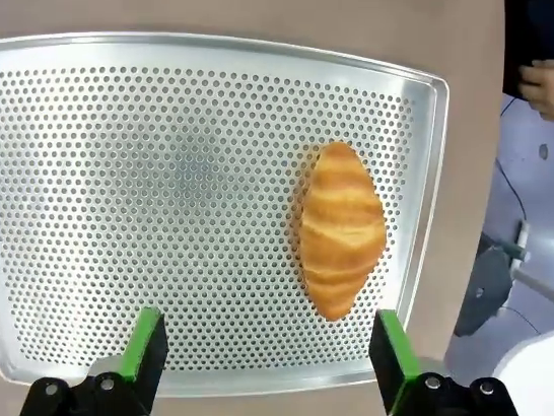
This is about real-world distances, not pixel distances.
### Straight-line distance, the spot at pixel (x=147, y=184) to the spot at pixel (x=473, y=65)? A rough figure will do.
31 cm.

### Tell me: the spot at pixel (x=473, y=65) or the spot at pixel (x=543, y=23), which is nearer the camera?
The spot at pixel (x=473, y=65).

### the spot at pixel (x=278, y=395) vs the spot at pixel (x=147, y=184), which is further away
The spot at pixel (x=278, y=395).

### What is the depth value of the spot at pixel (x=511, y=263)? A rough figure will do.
154 cm.

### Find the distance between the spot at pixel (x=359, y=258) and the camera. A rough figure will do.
26 cm.

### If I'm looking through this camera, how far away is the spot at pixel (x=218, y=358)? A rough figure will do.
31 cm.

